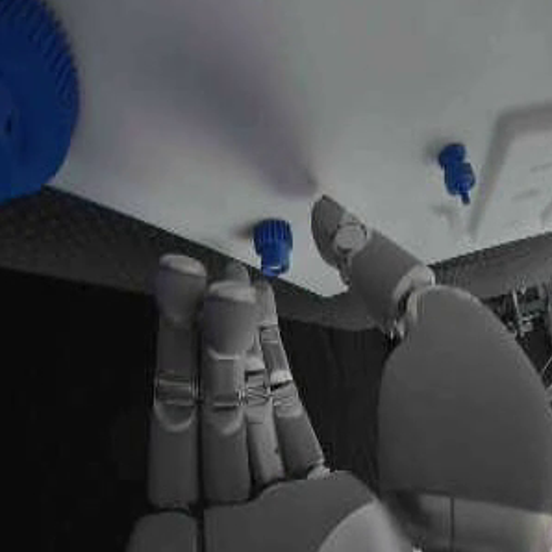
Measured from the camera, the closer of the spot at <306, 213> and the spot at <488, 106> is the spot at <488, 106>.
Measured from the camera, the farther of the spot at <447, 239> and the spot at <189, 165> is the spot at <447, 239>.
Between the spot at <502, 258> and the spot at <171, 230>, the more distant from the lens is the spot at <502, 258>.
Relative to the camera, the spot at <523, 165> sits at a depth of 7.8 cm.
